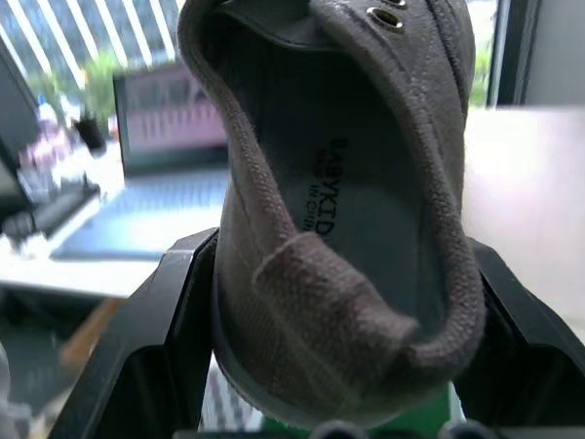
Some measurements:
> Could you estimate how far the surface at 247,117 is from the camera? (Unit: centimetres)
8.5 cm
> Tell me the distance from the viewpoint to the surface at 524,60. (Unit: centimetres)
76.8 cm
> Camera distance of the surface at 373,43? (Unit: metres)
0.070 m
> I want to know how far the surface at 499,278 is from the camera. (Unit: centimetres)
7.2 cm
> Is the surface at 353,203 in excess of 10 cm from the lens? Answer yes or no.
no
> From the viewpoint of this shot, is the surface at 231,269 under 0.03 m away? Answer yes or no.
no
